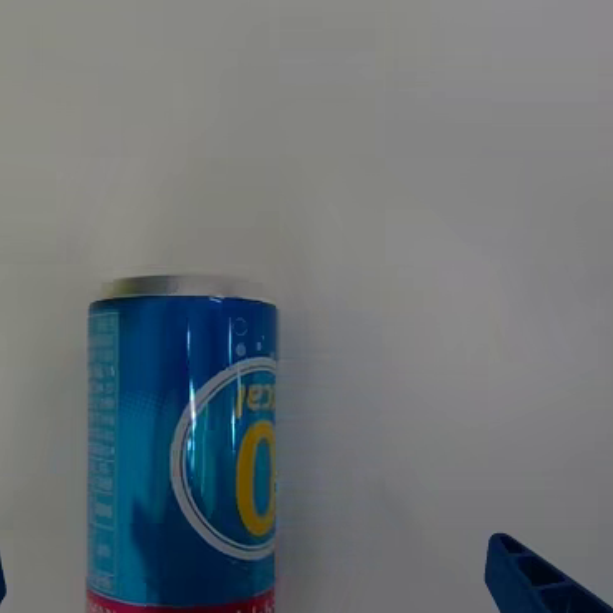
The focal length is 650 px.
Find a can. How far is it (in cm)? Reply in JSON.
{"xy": [183, 554], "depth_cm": 15.8}
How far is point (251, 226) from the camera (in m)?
0.208
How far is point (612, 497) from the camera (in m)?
0.185
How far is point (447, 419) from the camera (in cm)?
19.5
